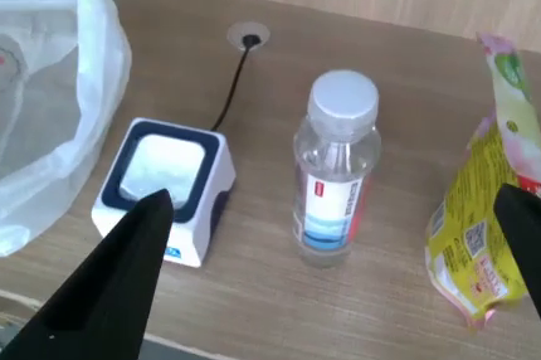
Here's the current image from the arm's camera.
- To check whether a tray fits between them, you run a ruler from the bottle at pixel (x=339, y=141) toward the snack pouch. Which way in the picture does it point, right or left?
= right
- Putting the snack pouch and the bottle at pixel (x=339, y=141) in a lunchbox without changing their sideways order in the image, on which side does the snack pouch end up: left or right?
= right
